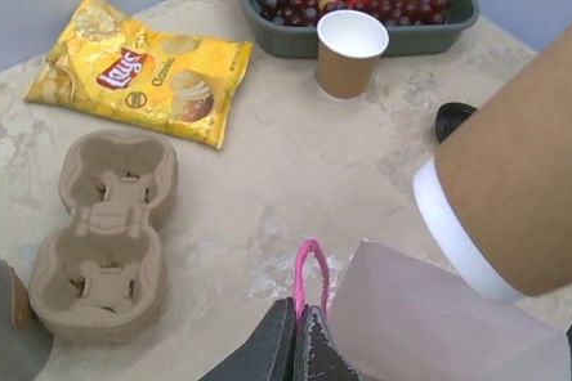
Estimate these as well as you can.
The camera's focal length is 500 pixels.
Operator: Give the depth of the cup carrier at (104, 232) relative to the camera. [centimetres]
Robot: 45 centimetres.
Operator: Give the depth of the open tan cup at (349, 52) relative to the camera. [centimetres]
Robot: 61 centimetres.
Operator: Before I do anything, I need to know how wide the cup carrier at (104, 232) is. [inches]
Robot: 4 inches.
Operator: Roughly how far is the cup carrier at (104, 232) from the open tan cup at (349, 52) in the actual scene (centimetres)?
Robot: 36 centimetres.
